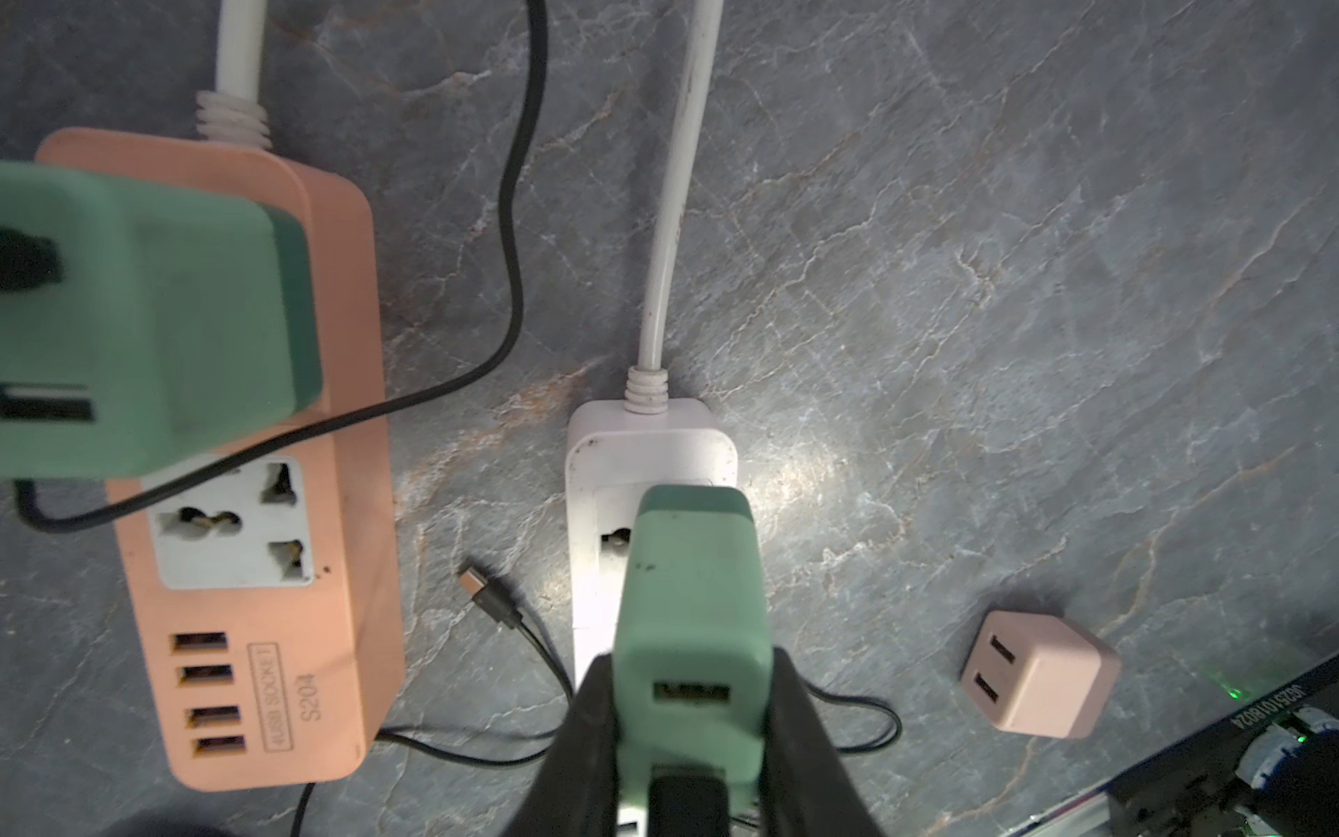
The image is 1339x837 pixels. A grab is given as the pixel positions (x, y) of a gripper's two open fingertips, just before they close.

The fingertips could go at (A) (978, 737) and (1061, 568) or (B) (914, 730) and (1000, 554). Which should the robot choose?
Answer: A

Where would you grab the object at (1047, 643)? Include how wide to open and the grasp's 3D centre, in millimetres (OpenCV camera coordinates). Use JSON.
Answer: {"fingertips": [[1015, 734], [1034, 572]], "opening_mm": 82, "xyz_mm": [155, 102, 208]}

